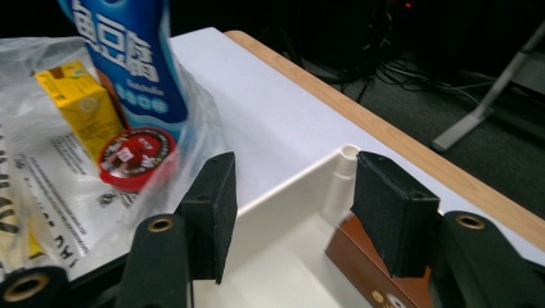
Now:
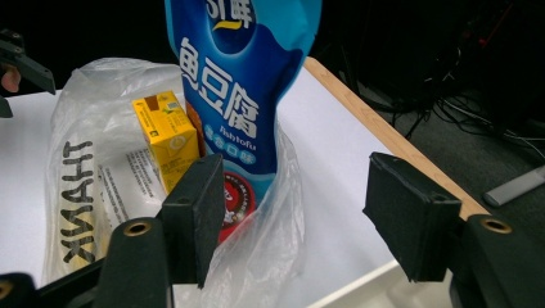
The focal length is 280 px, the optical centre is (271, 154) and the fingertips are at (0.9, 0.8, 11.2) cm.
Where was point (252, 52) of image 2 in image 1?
out of view
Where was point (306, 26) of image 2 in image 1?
out of view
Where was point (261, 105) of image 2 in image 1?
[152, 43]
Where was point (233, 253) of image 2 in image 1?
[157, 194]
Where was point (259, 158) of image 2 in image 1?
[170, 103]
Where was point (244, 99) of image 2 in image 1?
[136, 42]
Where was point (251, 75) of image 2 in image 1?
[136, 16]
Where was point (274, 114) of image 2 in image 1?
[165, 50]
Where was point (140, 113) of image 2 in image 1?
[44, 83]
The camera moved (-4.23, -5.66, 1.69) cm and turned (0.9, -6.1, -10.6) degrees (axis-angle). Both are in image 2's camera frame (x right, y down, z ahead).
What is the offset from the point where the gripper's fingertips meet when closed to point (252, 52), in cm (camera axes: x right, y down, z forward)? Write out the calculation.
Same point in image 1: out of view, so can't triangulate
Depth by eye ≈ 19.1 cm
Right of the camera = (x − centre x) × depth / focal length = (252 − 271) × 19.1 / 280 = -1.3 cm
Down from the camera = (y − centre y) × depth / focal length = (52 − 154) × 19.1 / 280 = -7.0 cm
From the fingertips = (right, down, depth) − fingertips = (-1.3, -7.0, 19.1) − (0.9, 0.8, 11.2) = (-2.2, -7.8, 7.9) cm
Between the fingers? no
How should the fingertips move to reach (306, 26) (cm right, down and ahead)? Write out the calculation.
Same point in image 1: out of view, so can't triangulate
Depth by eye ≈ 14.9 cm
Right of the camera = (x − centre x) × depth / focal length = (306 − 271) × 14.9 / 280 = 1.9 cm
Down from the camera = (y − centre y) × depth / focal length = (26 − 154) × 14.9 / 280 = -6.8 cm
From the fingertips = (right, down, depth) − fingertips = (1.9, -6.8, 14.9) − (0.9, 0.8, 11.2) = (1.0, -7.6, 3.7) cm
Between the fingers? no
